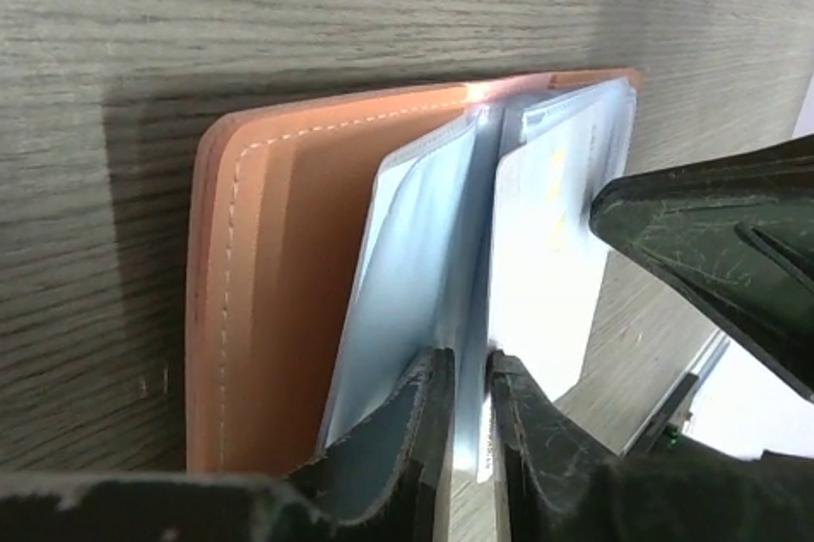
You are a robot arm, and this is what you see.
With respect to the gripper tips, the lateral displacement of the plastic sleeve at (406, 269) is one centimetre to the left.
